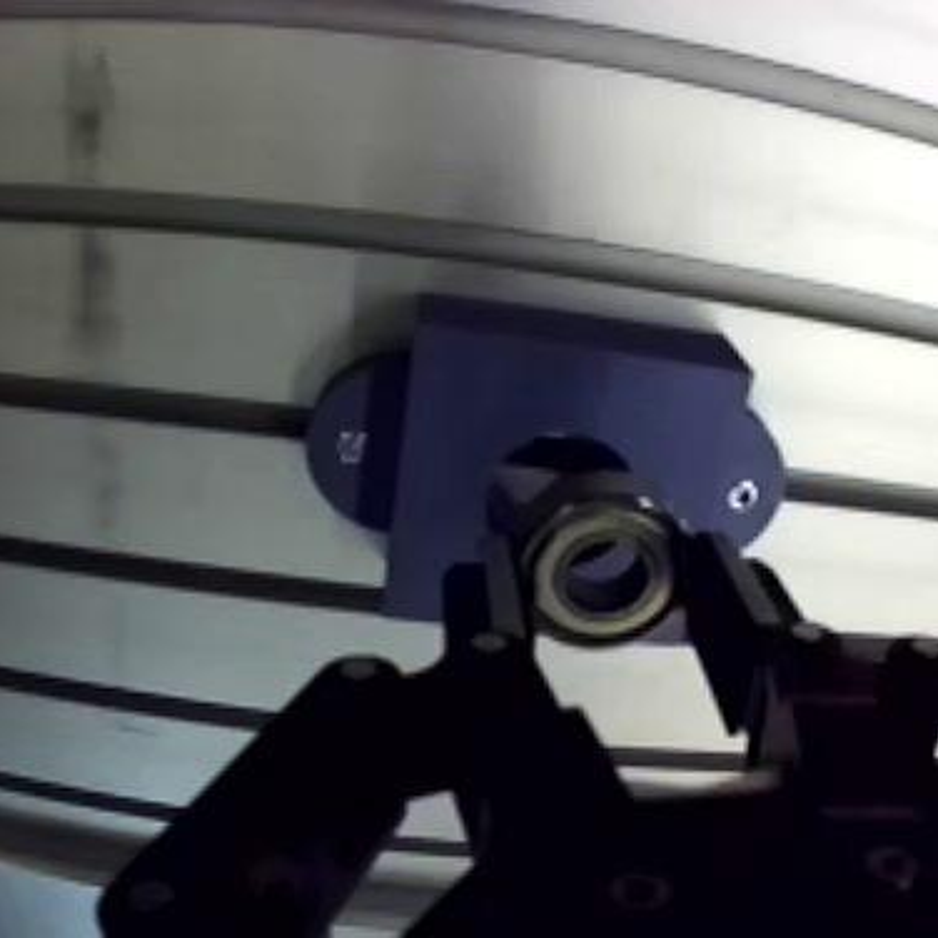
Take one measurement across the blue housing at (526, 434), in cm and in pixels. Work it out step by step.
Actual size ≈ 10.5 cm
Edge pixels: (315, 486), (748, 380)
Apparent size = √((748 − 315)² + (486 − 380)²) = 446 px
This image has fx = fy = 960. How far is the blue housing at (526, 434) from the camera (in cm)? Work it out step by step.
Distance = focal length × actual size / apparent size = 960 × 10.5 / 446 = 22.6 cm
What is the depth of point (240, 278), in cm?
21.8
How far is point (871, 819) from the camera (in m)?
0.087
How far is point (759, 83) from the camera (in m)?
0.200
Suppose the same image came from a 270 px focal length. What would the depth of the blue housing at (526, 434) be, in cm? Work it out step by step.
Distance = focal length × actual size / apparent size = 270 × 10.5 / 446 = 6.4 cm
